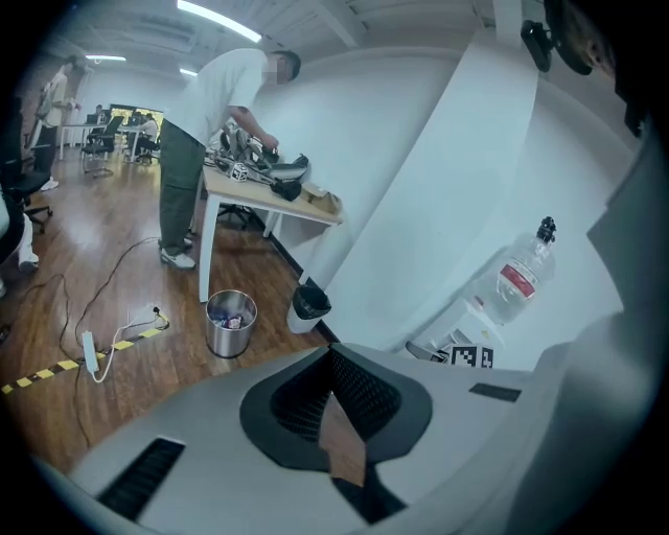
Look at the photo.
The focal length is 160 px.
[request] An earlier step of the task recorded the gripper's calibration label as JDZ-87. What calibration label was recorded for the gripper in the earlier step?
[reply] JDZ-87
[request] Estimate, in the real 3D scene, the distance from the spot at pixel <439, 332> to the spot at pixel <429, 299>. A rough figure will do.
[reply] 19 cm
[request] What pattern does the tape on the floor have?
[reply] Yellow and black stripes
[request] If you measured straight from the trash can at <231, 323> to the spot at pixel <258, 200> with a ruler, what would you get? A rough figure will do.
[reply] 72 cm
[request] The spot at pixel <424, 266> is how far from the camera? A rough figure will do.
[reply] 74 cm
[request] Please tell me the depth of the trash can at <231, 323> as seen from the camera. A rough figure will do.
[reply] 82 cm
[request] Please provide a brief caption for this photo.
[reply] Gripper's view of an office interior
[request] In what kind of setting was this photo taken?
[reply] An indoor office or workspace
